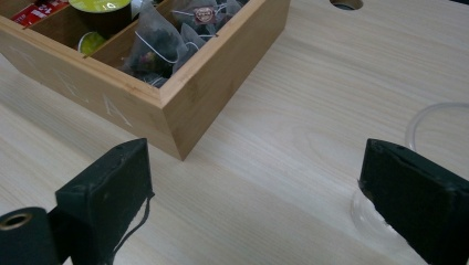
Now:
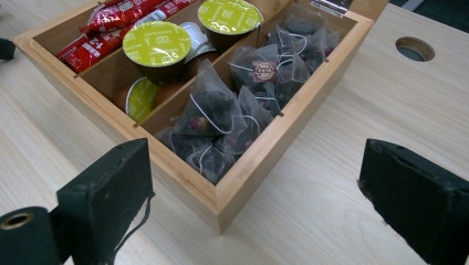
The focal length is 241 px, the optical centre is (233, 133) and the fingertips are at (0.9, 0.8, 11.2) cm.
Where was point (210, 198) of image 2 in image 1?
[155, 97]
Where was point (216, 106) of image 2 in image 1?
[159, 38]
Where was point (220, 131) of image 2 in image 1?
[168, 62]
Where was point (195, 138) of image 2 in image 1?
[146, 74]
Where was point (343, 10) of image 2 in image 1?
out of view
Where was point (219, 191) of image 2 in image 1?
[162, 91]
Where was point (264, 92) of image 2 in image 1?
[207, 33]
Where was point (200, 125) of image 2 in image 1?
[148, 58]
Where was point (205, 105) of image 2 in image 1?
[149, 38]
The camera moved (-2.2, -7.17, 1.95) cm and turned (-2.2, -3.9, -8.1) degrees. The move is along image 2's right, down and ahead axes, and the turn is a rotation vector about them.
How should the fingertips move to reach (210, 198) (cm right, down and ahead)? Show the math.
In image 1: (155, 97)
Lens distortion: small
Corrected for the turn = (155, 97) rotated by (2.2, 3.9, 8.1) degrees = (179, 79)
Shift in y = 79 − 198 = -119 px
Pixels from centre = 79 − 133 = -54 px
Depth = (focal length × move down − pixels from centre × move ahead) ÷ shift = (241 × (-7.17) − (-54) × 1.95) ÷ (-119) = (-1727.97 − (-105.3)) ÷ (-119) = -1622.67 ÷ (-119) = 13.6 cm
Right of the camera = (x − centre x) × depth ÷ focal length = (210 − 233) × 13.6 ÷ 241 = -1.3 cm
Down from the camera = (y − centre y) × depth ÷ focal length = (198 − 133) × 13.6 ÷ 241 = 3.7 cm
Offset = (right, down, depth) − fingertips = (-1.3, 3.7, 13.6) − (0.9, 0.8, 11.2) = (-2.2, 2.9, 2.4) cm
Between the fingers? no
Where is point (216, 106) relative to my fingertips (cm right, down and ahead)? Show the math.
In image 1: (159, 38)
Lens distortion: small
Corrected for the turn = (159, 38) rotated by (2.2, 3.9, 8.1) degrees = (190, 20)
Shift in y = 20 − 106 = -86 px
Pixels from centre = 20 − 133 = -113 px
Depth = (focal length × move down − pixels from centre × move ahead) ÷ shift = (241 × (-7.17) − (-113) × 1.95) ÷ (-86) = (-1727.97 − (-220.35)) ÷ (-86) = -1507.62 ÷ (-86) = 17.5 cm
Right of the camera = (x − centre x) × depth ÷ focal length = (216 − 233) × 17.5 ÷ 241 = -1.2 cm
Down from the camera = (y − centre y) × depth ÷ focal length = (106 − 133) × 17.5 ÷ 241 = -2.0 cm
Offset = (right, down, depth) − fingertips = (-1.2, -2.0, 17.5) − (0.9, 0.8, 11.2) = (-2.1, -2.8, 6.3) cm
Between the fingers? no
